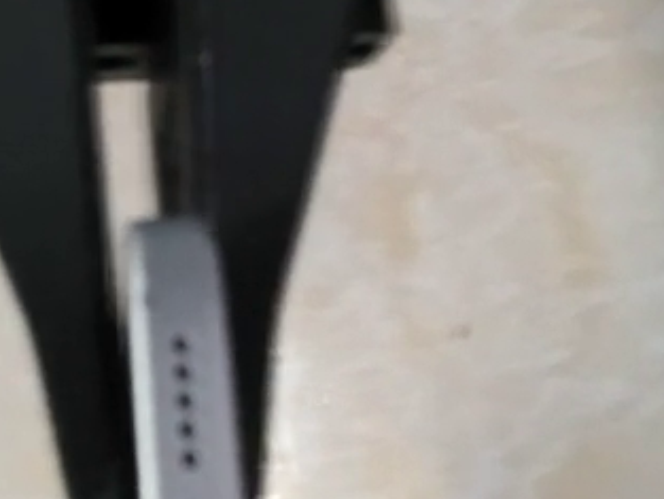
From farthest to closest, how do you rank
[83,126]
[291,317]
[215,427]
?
[291,317] > [83,126] > [215,427]

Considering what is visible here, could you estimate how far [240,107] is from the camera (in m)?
0.11

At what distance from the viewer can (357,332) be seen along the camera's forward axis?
1.053ft

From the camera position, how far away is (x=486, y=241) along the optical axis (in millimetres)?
318

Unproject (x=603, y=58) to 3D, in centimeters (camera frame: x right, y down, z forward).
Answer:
(8.4, -5.8, 33.0)

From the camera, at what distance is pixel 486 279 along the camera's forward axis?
1.027 ft

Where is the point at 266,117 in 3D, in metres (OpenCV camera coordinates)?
(-0.007, -0.014, 0.115)

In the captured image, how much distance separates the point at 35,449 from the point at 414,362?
129 millimetres

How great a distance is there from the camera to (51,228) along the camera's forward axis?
0.367 feet

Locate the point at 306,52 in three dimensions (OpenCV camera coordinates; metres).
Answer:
(-0.003, -0.021, 0.115)

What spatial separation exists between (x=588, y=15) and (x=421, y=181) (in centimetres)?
7.6

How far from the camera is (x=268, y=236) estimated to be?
11.9cm

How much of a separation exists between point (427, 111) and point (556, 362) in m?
0.10

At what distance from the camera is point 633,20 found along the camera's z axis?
13.06 inches

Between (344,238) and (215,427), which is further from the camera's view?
(344,238)

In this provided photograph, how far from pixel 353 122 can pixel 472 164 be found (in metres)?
0.05

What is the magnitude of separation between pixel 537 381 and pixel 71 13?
0.21 m

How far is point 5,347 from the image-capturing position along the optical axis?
367mm

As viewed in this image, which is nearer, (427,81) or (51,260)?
(51,260)

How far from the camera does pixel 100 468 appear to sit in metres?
0.12

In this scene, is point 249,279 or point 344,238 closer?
point 249,279

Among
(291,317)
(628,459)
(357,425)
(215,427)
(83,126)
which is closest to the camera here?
(215,427)

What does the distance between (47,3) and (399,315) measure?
0.22 m
